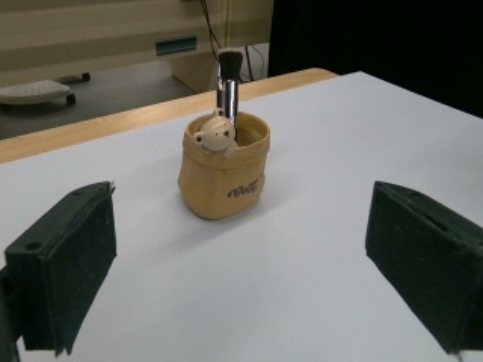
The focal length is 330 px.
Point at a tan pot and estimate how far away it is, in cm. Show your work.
Location: (221, 181)
Edges: (183, 160), (263, 169)
Span in pixels = √((263 − 183)² + (169 − 160)²) = 81 px
Actual span ≈ 7.2 cm
Distance from the camera = focal length × actual span / span in pixels = 330 × 7.2 / 81 = 29.3 cm
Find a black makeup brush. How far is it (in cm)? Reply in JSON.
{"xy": [230, 56], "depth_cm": 30.5}
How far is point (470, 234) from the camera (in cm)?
6.7
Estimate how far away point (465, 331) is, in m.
0.066
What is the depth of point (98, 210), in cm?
8.7
